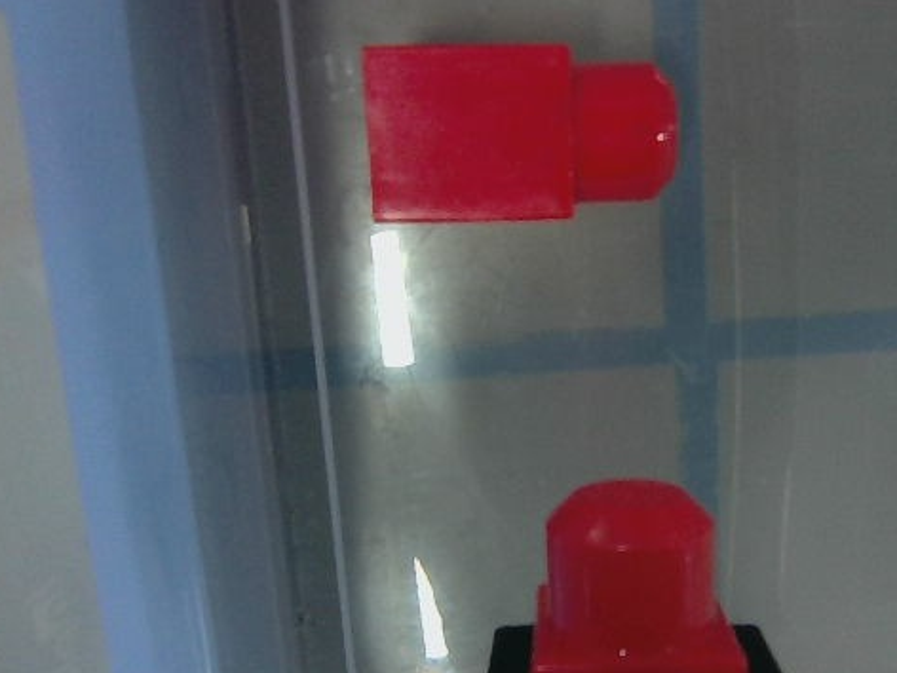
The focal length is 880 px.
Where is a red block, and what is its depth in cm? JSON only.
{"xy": [639, 664], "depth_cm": 12.4}
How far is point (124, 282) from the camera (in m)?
0.152
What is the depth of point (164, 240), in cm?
16.5
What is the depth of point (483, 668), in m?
0.225
